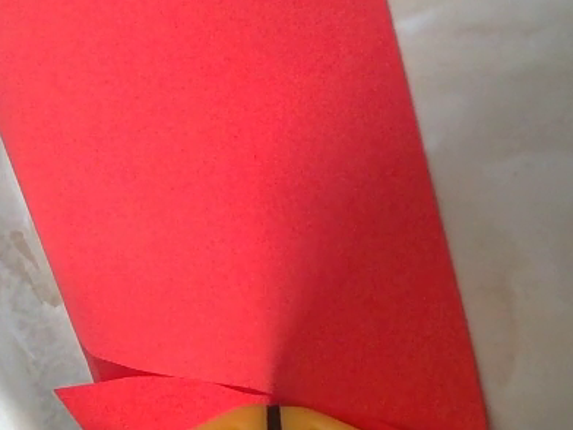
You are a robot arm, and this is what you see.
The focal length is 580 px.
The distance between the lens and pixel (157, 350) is 4.6 inches.
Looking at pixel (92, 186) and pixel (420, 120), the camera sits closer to pixel (420, 120).
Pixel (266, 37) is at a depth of 2.9 inches.
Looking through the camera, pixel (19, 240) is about 6.0 inches away.
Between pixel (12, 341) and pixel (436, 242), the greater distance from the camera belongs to pixel (12, 341).
